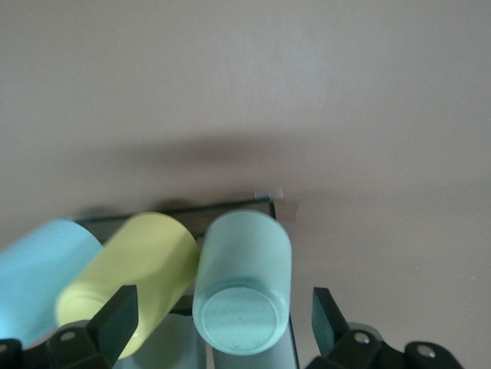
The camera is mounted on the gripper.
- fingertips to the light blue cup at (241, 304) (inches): 0.4
